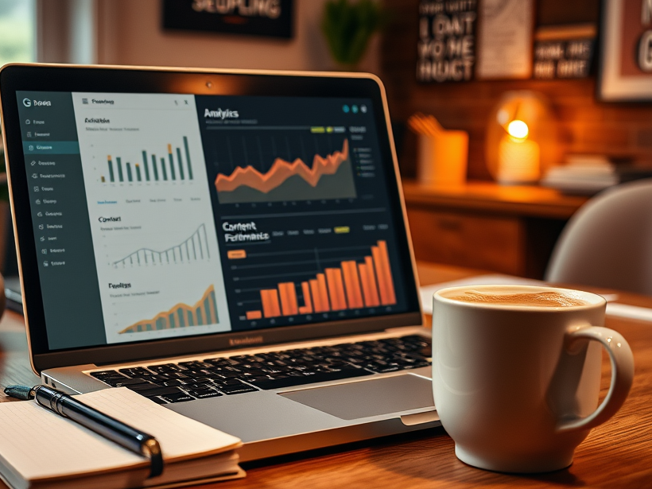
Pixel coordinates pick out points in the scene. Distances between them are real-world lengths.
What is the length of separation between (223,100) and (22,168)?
201mm

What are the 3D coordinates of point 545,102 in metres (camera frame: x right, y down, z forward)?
(0.78, -0.51, 3.12)

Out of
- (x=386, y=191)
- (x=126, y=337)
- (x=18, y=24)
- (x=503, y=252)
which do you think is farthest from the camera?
(x=18, y=24)

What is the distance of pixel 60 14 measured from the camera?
322cm

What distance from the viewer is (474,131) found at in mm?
3446

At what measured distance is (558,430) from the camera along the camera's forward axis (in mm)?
512

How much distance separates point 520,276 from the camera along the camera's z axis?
2566mm

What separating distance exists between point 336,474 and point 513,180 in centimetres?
266

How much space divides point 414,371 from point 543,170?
253 cm

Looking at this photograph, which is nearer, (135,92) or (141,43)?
(135,92)

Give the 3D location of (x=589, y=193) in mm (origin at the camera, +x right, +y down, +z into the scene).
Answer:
(786, -152, 2596)

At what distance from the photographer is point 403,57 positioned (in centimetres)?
373

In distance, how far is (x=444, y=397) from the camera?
54 cm

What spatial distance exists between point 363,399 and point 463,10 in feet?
9.91

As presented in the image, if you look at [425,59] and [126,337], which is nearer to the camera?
[126,337]

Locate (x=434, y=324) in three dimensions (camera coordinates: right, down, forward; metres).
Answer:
(0.07, 0.05, 0.54)

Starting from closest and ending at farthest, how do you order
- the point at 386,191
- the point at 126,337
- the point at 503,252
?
1. the point at 126,337
2. the point at 386,191
3. the point at 503,252

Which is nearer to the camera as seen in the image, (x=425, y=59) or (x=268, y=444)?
(x=268, y=444)

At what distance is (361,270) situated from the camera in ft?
2.79

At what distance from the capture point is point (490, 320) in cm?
50

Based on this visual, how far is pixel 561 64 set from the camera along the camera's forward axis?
10.2 ft

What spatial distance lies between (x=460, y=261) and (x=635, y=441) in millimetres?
2133

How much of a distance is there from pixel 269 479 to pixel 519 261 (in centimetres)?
212
